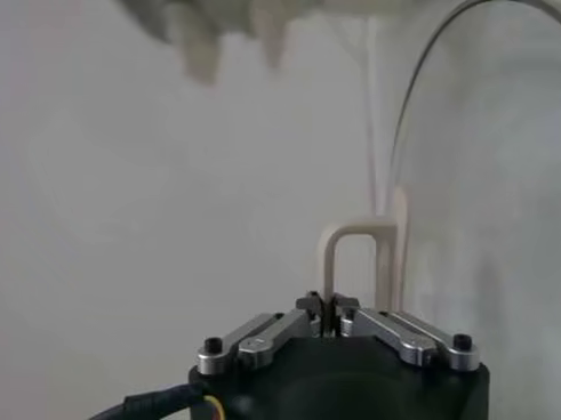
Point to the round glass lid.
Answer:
[533, 229]

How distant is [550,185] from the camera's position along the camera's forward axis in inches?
6.11

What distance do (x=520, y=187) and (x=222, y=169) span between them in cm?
47.4

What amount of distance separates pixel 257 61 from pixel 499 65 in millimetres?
427

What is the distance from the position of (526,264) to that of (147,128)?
550mm

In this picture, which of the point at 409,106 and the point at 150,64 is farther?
the point at 150,64

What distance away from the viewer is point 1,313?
2.157 feet

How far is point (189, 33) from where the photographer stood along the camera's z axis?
273 millimetres

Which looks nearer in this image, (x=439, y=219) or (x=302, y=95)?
(x=439, y=219)

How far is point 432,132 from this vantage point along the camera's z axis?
0.293 m

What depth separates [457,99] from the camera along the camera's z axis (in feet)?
0.790

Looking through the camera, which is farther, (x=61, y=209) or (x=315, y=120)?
(x=61, y=209)

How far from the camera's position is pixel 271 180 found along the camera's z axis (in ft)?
1.965

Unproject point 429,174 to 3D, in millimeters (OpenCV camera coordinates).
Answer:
(127, -31, 312)

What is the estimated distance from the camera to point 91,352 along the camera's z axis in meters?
0.665

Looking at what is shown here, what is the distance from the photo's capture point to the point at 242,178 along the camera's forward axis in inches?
23.64

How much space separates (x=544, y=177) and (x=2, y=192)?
732mm

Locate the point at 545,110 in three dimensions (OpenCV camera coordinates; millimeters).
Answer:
(115, -43, 154)
